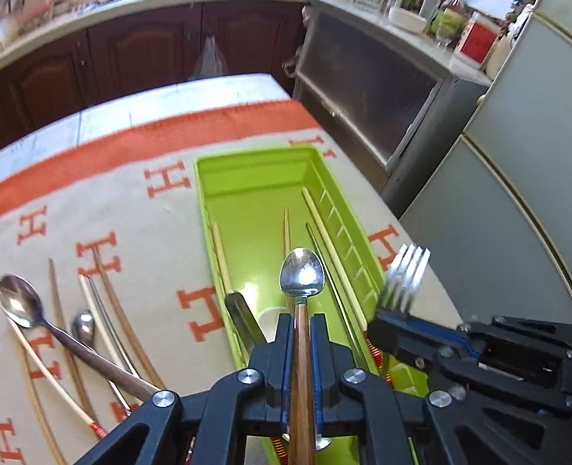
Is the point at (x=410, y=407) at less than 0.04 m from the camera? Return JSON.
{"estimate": false}

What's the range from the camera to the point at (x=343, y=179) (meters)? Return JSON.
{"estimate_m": 0.308}

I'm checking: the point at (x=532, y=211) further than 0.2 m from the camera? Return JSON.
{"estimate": true}

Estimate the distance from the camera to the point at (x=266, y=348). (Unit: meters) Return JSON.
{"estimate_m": 0.096}

